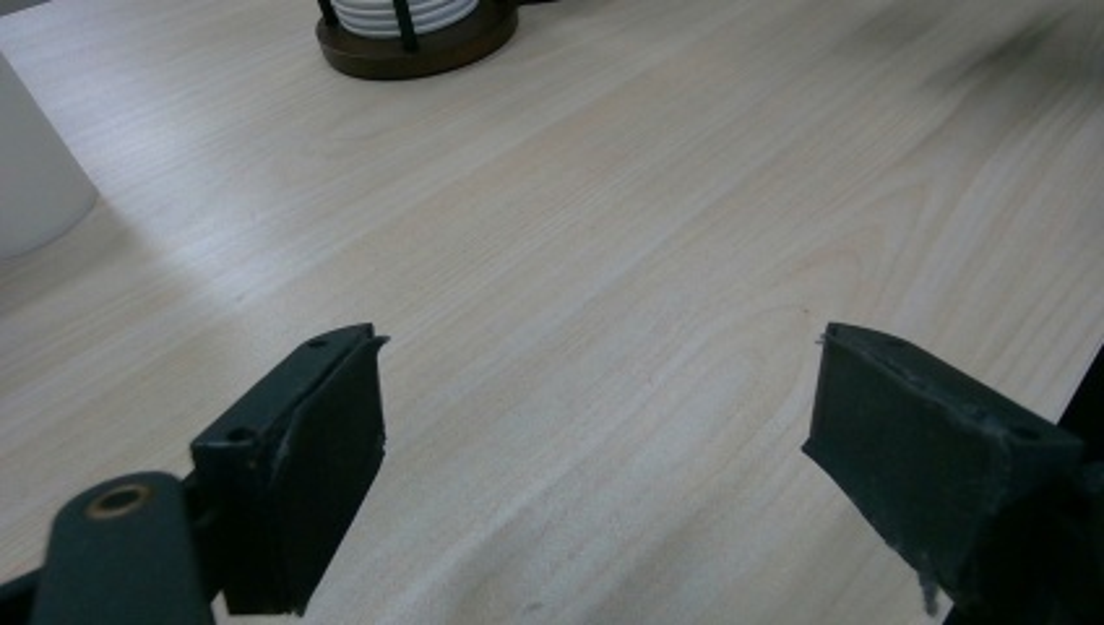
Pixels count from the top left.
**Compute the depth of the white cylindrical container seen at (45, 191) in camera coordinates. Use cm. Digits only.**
20.9

